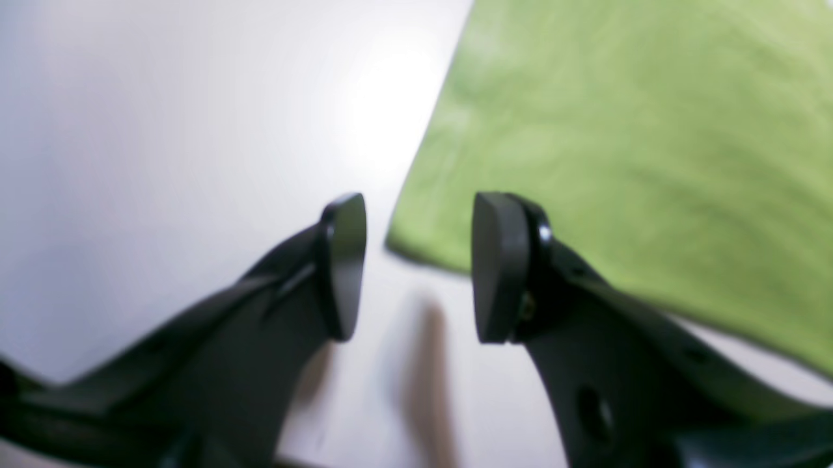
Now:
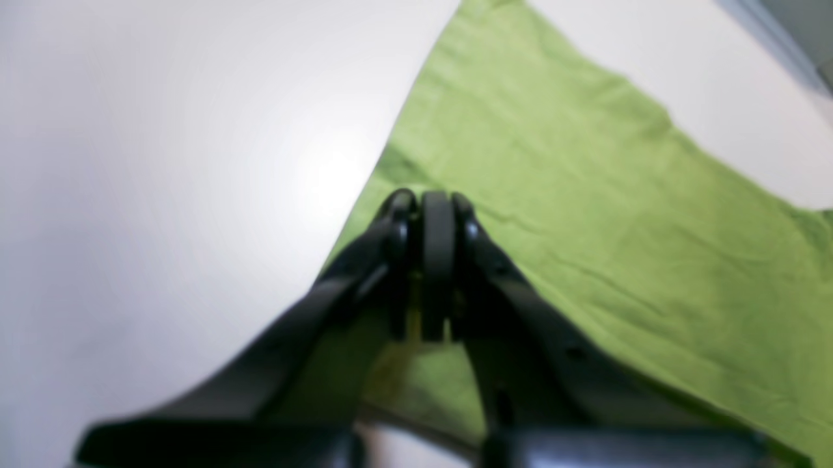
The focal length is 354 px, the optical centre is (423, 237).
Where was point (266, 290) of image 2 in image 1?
[422, 43]
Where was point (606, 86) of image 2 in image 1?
out of view
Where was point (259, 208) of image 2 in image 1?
out of view
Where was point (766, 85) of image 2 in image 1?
out of view
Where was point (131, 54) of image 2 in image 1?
out of view
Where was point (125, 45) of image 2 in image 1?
out of view
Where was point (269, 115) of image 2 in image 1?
out of view
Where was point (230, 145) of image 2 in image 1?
out of view
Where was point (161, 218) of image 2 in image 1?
out of view
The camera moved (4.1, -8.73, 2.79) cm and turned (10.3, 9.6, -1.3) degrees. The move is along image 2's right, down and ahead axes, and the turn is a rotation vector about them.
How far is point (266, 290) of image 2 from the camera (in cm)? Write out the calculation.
Same point in image 1: (422, 43)
Lens distortion: small
Corrected for the turn = (422, 43) rotated by (-10.3, -9.6, 1.3) degrees = (368, 117)
Shift in y = 117 - 290 = -173 px
Pixels from centre = 117 - 237 = -120 px
Depth = (focal length · move down - pixels from centre · move ahead) / shift = (354 · (-8.73) - (-120) · 2.79) / (-173) = (-3090.42 - (-334.8)) / (-173) = -2755.62 / (-173) = 15.9 cm
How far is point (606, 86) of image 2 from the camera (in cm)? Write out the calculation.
Same point in image 1: out of view, so can't triangulate
Depth by eye ≈ 28.6 cm
